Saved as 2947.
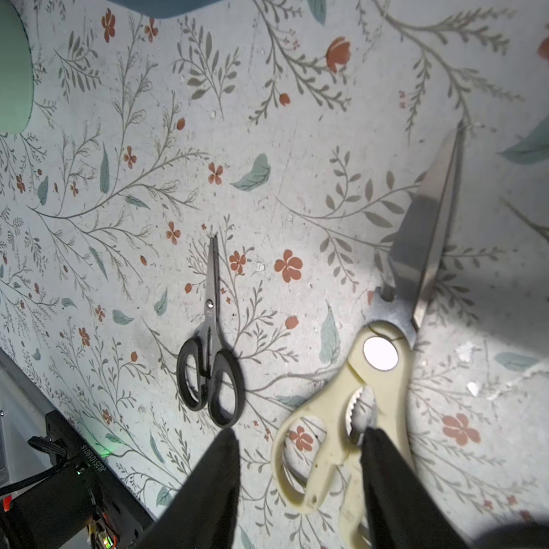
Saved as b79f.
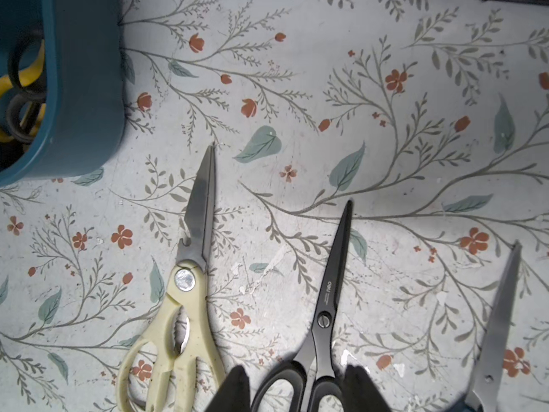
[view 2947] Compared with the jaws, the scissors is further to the right in the image.
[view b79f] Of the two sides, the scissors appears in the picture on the left.
